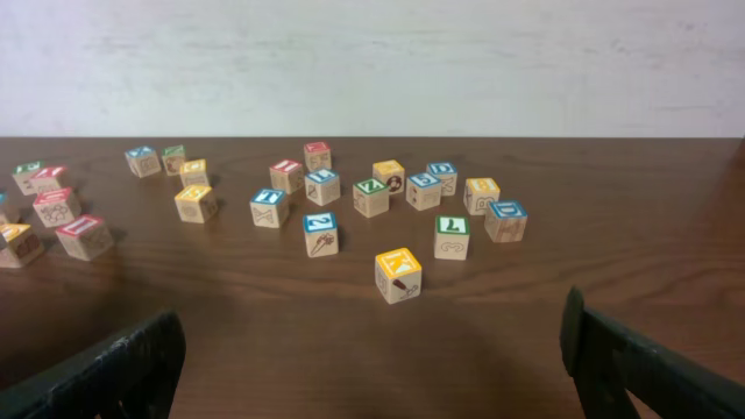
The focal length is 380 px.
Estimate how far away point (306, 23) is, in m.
0.529
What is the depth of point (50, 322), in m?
0.301
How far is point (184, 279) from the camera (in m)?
0.342
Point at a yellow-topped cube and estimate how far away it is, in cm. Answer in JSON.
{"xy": [397, 276], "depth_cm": 30.1}
